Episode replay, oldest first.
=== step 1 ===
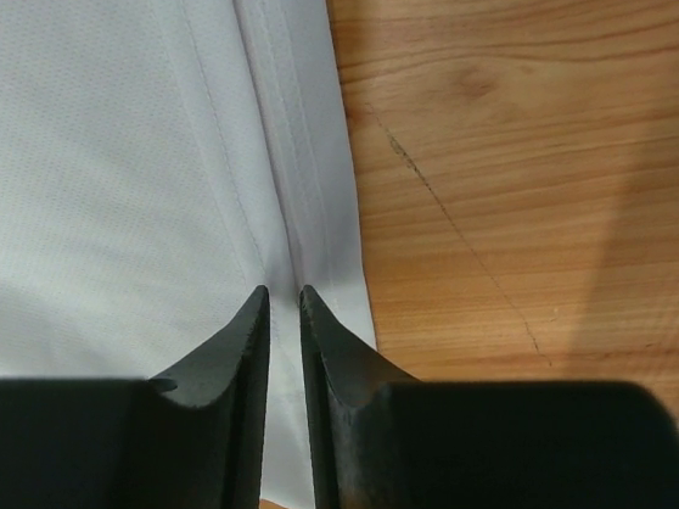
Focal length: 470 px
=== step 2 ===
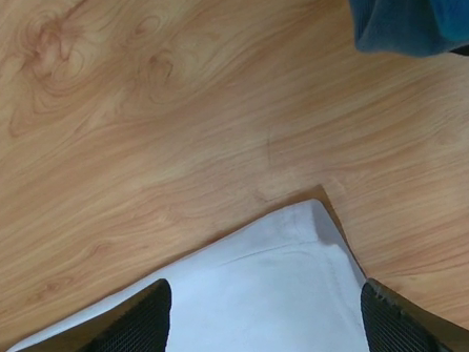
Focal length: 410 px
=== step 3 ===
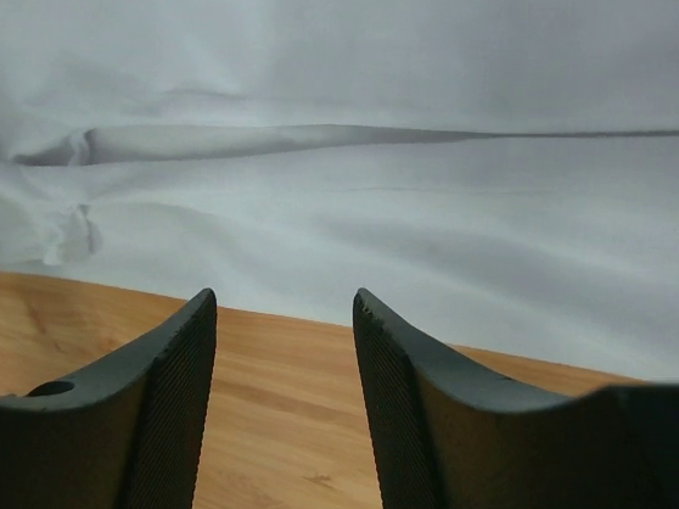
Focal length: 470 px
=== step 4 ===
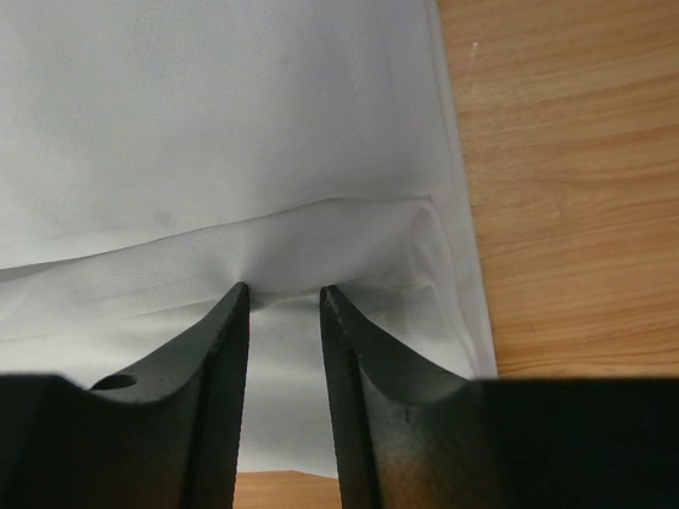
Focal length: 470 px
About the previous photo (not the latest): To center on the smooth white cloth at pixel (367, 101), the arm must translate right.
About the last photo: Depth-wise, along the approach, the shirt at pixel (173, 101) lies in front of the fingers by 2.9 cm.
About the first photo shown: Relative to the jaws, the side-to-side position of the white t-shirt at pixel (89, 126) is 5.1 cm to the left.
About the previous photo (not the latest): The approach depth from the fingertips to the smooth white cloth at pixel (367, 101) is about 10.6 cm.
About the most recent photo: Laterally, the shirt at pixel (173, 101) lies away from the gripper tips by 3.1 cm to the left.
